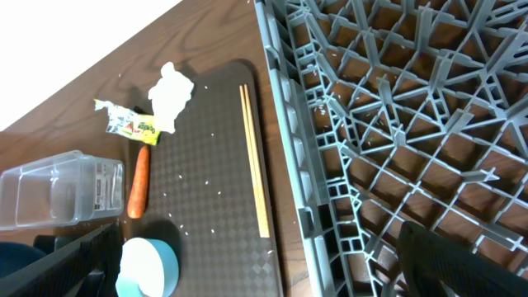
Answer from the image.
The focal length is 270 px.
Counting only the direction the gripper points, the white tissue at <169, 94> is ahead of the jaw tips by 41.3 cm.
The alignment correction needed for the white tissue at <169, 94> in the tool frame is 17.2 cm to the left and 4.5 cm down.
